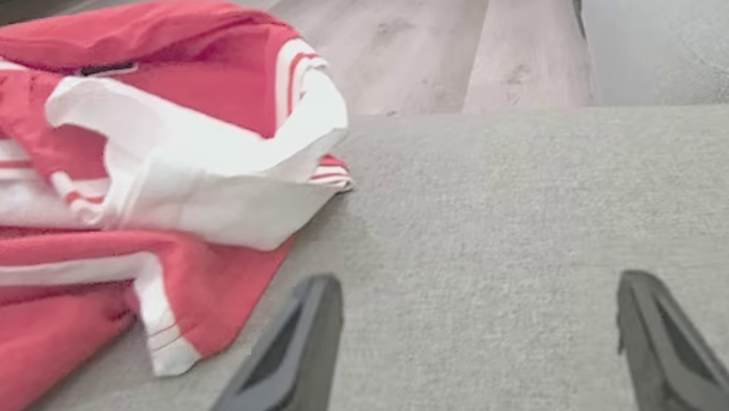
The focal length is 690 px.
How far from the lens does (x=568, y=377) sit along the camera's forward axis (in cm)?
20.6

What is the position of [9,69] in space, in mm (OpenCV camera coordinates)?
(-132, -51, 284)

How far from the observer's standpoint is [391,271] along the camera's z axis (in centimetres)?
27.1

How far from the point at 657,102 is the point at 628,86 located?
0.163 meters

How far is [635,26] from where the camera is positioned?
83.3 centimetres

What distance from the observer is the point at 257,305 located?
0.884 ft

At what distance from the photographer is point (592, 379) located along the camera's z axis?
20.4cm

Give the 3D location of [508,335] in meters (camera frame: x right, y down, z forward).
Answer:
(0.049, 0.044, 0.228)

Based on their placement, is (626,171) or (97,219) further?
(626,171)

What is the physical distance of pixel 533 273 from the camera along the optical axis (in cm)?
25.5

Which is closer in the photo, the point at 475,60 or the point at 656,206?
the point at 656,206

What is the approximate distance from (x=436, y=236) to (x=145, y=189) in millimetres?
112

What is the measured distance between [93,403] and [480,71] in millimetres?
1465

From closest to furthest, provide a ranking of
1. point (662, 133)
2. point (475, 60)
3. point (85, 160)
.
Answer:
point (85, 160) → point (662, 133) → point (475, 60)

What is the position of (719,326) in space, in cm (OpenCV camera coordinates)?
(11.7, 4.0, 21.2)

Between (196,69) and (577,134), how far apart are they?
0.644ft

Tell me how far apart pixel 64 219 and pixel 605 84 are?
0.924m

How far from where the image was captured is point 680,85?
24.06 inches

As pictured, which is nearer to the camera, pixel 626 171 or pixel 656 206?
pixel 656 206

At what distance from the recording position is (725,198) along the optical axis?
0.912 feet

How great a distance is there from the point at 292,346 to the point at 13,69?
24.0 centimetres

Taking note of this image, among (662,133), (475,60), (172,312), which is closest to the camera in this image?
(172,312)

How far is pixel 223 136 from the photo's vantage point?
0.924 feet
